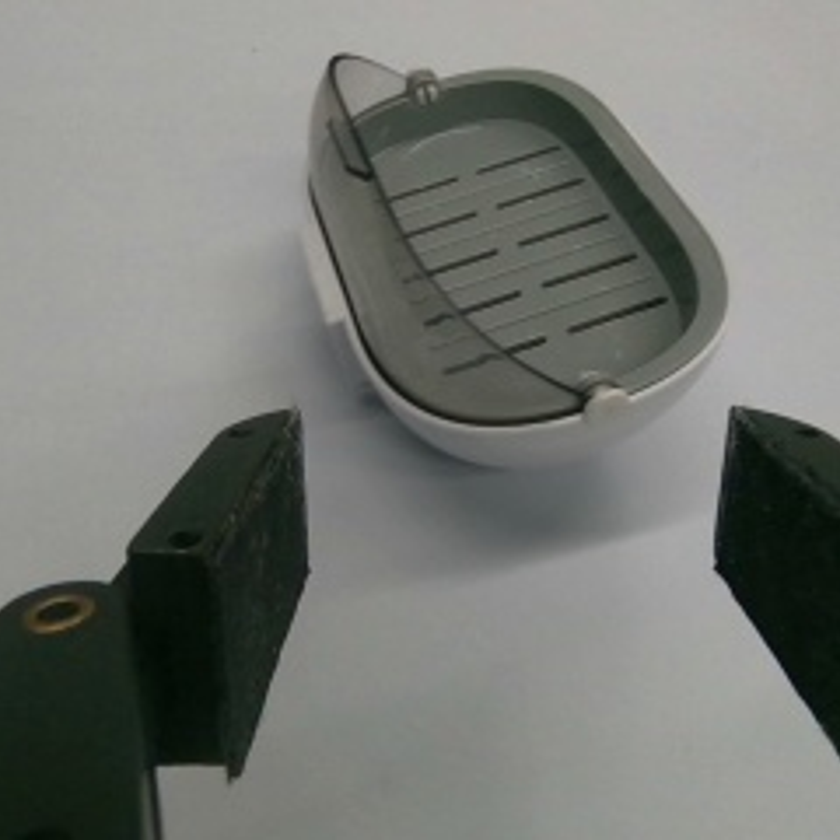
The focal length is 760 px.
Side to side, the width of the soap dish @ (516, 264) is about 0.101 metres.
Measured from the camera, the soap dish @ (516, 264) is 0.200 metres away.
